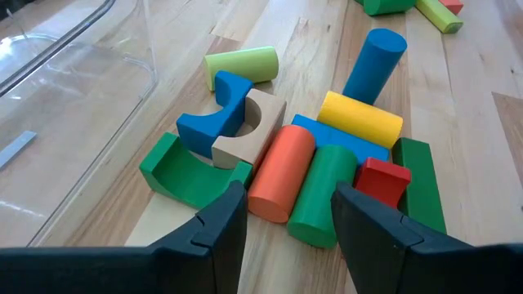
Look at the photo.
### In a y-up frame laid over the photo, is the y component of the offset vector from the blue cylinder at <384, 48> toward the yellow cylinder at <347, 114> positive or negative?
negative

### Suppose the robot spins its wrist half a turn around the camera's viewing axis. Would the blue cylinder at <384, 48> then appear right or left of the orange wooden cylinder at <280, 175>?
left

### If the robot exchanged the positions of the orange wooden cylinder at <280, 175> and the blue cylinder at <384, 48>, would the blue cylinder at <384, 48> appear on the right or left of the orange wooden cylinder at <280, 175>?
left

